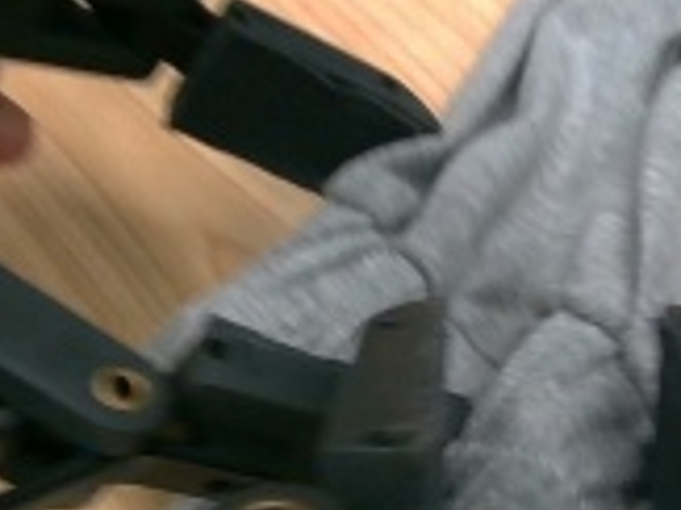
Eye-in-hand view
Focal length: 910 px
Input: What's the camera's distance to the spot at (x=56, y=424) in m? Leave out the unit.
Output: 0.09
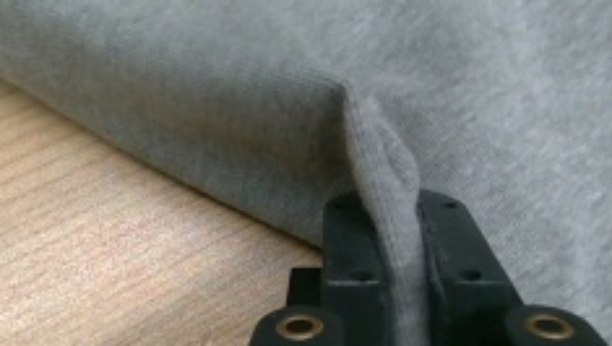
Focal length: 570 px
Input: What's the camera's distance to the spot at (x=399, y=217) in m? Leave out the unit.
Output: 0.09
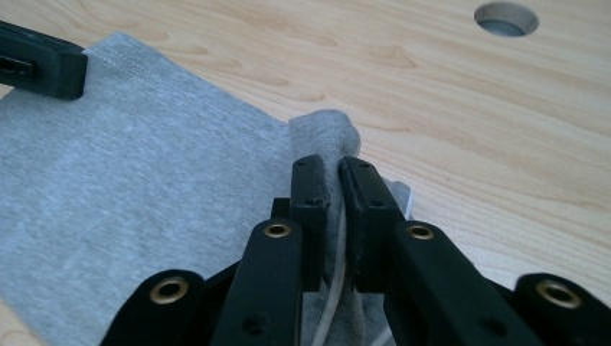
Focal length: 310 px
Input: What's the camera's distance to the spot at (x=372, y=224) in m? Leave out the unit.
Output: 0.07
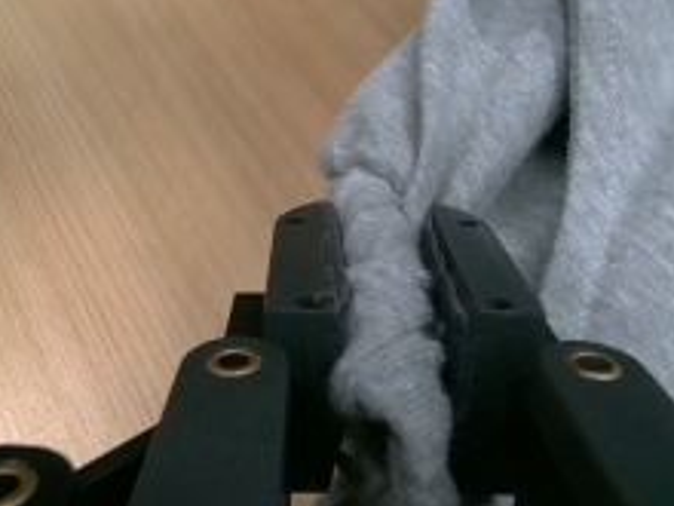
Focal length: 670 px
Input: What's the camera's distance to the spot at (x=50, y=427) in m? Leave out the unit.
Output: 0.15
